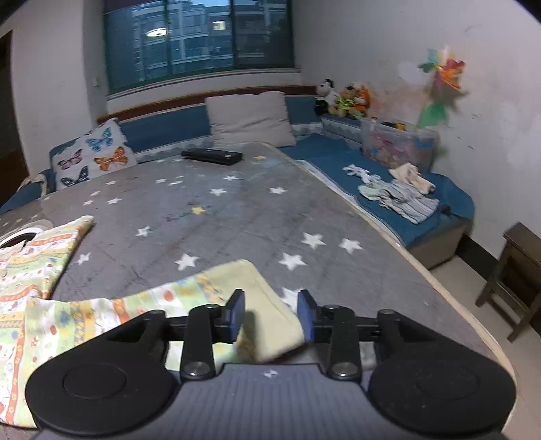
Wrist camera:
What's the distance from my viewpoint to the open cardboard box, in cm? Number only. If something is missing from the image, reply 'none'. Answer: none
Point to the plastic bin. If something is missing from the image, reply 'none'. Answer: (399, 146)
